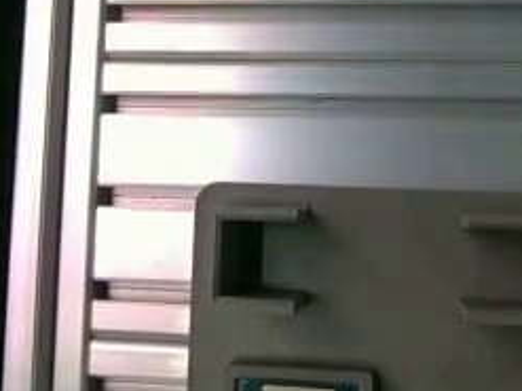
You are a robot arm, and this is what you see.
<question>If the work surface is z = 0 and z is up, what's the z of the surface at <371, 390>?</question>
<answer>1.6 cm.</answer>
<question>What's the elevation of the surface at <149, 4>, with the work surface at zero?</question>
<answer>0.0 cm.</answer>
